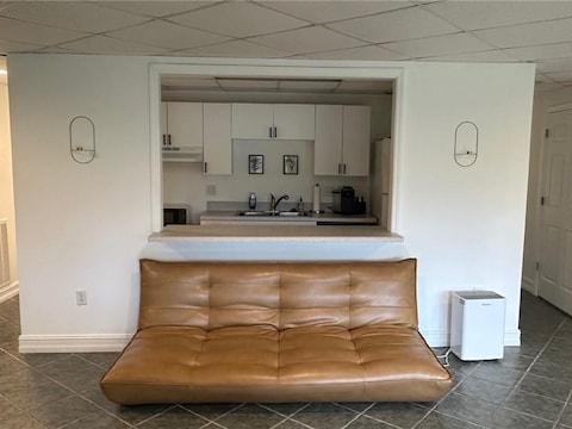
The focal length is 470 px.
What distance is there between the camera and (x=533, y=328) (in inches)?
163

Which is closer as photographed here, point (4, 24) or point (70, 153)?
point (4, 24)

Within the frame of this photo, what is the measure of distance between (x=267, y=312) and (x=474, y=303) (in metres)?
1.50

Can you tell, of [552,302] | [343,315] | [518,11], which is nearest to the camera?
[518,11]

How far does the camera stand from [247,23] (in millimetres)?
2597

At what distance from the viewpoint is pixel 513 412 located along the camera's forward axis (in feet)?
9.01

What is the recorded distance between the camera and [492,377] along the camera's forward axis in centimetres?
320

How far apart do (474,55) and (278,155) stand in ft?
9.27

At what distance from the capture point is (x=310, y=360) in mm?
2744

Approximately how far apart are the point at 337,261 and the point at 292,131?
2.20 m

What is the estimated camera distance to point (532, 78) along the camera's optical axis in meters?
3.54

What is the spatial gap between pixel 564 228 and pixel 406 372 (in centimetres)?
297

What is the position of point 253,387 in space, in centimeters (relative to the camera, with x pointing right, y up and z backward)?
(-18, -96, -260)

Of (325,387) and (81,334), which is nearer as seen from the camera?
(325,387)

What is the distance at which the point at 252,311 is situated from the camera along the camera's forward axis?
330 centimetres

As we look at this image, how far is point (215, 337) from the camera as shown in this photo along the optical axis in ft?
10.1

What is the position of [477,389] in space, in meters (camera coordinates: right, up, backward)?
(1.25, -1.14, -3.03)

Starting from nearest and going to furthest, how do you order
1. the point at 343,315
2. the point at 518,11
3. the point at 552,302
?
the point at 518,11, the point at 343,315, the point at 552,302

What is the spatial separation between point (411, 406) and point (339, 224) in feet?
8.29

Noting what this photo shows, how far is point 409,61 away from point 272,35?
4.01 ft

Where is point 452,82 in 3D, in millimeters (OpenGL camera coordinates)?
(1274, 1009, -3560)

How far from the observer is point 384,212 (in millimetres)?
4762

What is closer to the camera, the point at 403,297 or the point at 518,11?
the point at 518,11
